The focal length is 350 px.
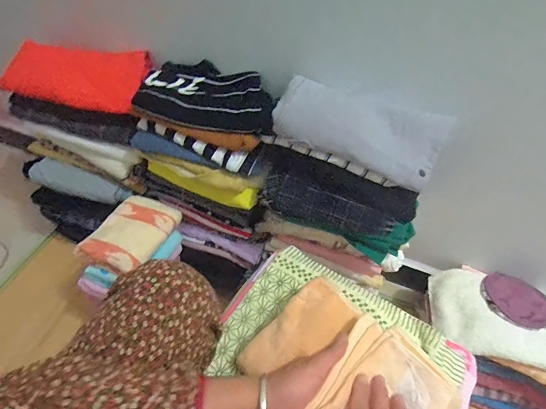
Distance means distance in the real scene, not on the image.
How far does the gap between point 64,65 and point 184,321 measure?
0.579 meters

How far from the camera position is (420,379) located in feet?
1.306

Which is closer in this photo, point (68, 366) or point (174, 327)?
point (68, 366)

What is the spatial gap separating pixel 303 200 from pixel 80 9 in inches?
18.74

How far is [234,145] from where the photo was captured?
610 mm

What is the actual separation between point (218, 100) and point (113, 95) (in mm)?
350

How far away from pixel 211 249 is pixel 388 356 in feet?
1.570

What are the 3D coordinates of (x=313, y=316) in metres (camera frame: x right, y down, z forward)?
(0.055, 0.151, 0.467)

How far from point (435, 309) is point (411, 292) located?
0.539 ft

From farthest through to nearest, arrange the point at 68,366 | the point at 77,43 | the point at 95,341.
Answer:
the point at 77,43
the point at 95,341
the point at 68,366

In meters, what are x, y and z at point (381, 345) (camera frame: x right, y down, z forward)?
(0.131, 0.170, 0.417)

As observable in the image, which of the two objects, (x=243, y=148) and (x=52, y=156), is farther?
(x=52, y=156)

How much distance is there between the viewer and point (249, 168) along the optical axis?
0.626 metres

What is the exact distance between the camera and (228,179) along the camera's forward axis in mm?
641

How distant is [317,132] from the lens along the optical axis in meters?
0.560

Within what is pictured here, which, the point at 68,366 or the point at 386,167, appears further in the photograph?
the point at 386,167

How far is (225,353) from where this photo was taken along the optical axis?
0.499 metres

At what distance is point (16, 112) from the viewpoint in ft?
2.337

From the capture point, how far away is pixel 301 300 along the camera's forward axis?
1.595 feet

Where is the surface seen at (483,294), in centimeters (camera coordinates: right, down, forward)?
(45.2, 19.3, 74.2)

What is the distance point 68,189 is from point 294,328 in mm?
604

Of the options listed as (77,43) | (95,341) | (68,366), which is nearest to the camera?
(68,366)

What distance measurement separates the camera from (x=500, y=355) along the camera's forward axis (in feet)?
2.233
